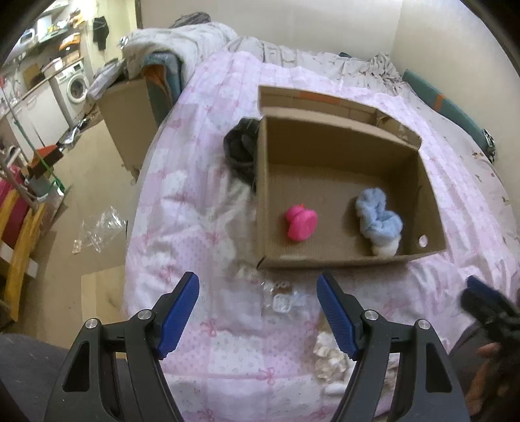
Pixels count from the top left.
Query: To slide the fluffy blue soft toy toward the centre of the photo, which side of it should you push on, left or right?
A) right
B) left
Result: A
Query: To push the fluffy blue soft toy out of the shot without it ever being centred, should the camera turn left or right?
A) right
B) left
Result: B
